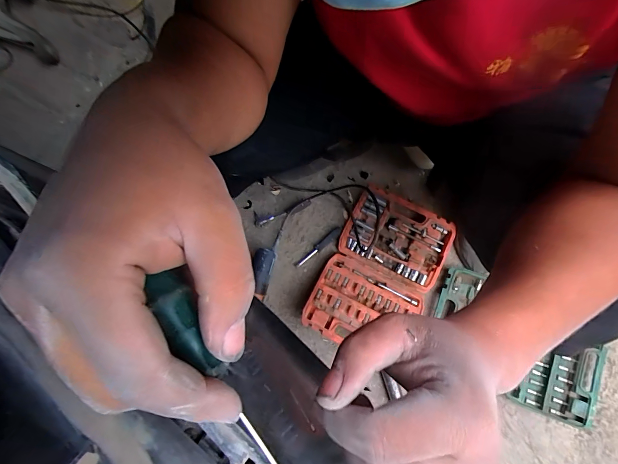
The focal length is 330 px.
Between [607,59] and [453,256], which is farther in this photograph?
[453,256]

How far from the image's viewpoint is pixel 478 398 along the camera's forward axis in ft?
0.515

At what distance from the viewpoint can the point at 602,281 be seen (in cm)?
25.7

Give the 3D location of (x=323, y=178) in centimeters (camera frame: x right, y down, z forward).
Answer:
(3.8, -14.3, 88.2)

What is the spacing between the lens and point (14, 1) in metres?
0.941

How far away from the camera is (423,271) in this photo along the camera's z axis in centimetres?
80.6

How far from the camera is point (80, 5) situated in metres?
0.915

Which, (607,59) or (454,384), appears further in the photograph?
(607,59)

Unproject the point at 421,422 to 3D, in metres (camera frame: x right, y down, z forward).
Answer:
(0.052, 0.088, 0.152)

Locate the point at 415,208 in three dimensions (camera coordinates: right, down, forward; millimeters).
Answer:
(266, -58, 822)

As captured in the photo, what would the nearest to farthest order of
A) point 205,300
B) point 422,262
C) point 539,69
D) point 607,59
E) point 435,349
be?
point 205,300 → point 435,349 → point 607,59 → point 539,69 → point 422,262

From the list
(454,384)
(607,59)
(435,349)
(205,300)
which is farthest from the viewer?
(607,59)

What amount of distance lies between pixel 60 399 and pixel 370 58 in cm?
32.5

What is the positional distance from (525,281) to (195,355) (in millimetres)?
236

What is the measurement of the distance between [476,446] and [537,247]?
192 millimetres

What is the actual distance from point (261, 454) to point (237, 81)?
0.282m

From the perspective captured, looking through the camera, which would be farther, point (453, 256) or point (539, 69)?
point (453, 256)

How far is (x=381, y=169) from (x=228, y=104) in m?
0.657

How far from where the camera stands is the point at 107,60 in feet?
3.133

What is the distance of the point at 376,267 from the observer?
80.4 cm

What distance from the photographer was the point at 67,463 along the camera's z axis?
0.120 metres

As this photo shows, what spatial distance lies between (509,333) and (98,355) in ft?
0.785

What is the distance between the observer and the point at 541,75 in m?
0.257
